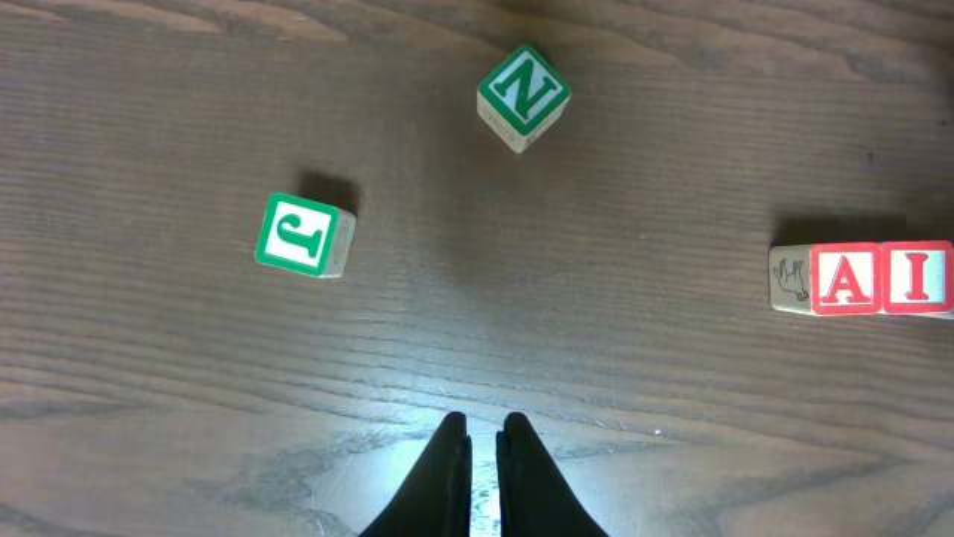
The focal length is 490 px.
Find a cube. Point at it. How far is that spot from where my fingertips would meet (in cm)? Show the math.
Where the fingertips would meet: at (476, 440), depth ≈ 9.5 cm
Cube: at (915, 261), depth ≈ 20.0 cm
Forward = object depth − fingertip depth = 20.0 − 9.5 = 10.5 cm
Right of the fingertips ≈ 18.3 cm
Down from the fingertips ≈ -3.7 cm
Total distance = √(forward² + right² + down²) = √(10.5² + 18.3² + (-3.7)²) = 21.4 cm
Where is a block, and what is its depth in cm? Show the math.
Position in the image: (525, 91)
Edges: (494, 70), (549, 125)
Apparent span = √((549 − 494)² + (125 − 70)²) = 78 px
Actual span ≈ 3.2 cm
Depth = focal length × actual span / apparent span = 490 × 3.2 / 78 = 20.1 cm
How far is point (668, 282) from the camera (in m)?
0.231
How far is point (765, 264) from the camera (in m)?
0.230
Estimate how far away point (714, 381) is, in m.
0.231
